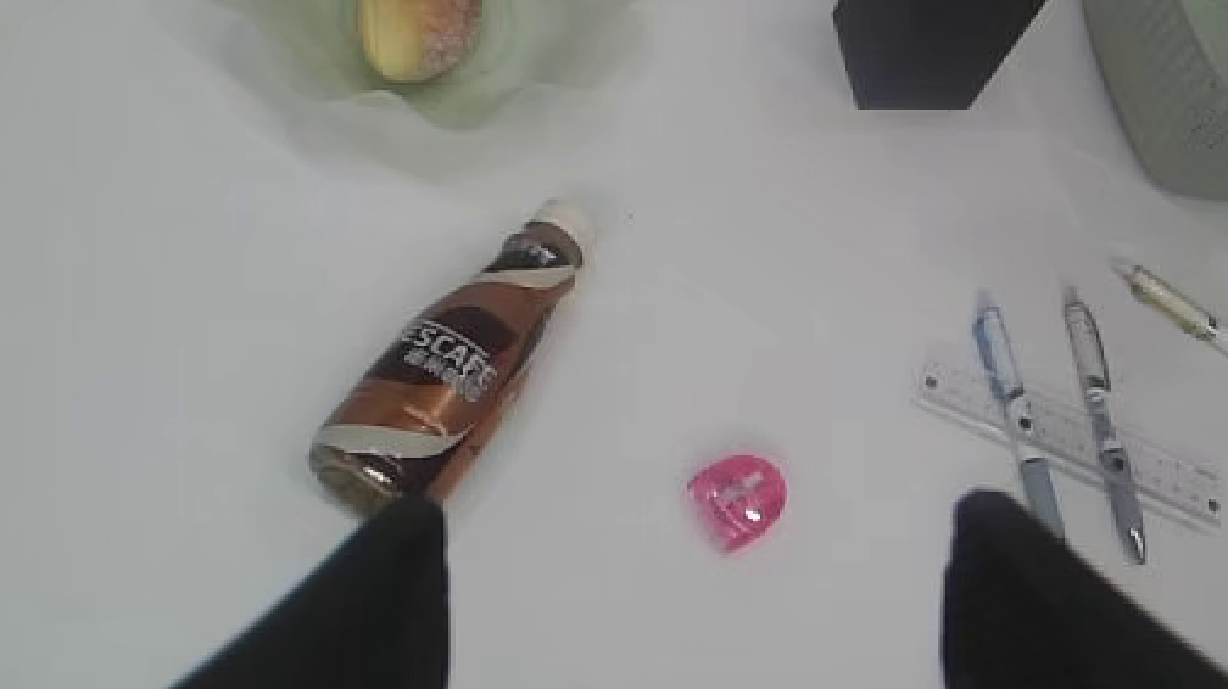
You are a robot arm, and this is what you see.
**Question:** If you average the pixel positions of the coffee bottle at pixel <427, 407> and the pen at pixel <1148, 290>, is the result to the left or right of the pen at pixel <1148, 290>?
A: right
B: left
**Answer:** B

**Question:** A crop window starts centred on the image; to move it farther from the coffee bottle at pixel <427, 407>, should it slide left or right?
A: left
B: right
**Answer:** B

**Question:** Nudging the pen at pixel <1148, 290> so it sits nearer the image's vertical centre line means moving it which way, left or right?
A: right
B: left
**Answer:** B

